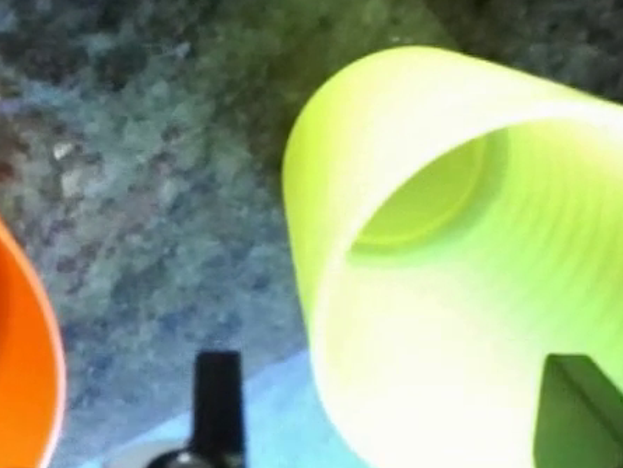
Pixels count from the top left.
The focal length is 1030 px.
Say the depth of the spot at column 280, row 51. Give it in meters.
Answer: approx. 0.240 meters
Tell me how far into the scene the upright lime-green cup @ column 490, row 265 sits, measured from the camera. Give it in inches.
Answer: approx. 10.1 inches
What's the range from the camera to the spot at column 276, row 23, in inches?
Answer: approx. 9.4 inches
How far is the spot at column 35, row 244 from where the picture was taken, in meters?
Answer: approx. 0.245 meters
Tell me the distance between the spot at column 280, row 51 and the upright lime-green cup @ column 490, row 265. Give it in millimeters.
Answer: approx. 73 millimeters
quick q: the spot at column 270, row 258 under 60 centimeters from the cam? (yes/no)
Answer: yes
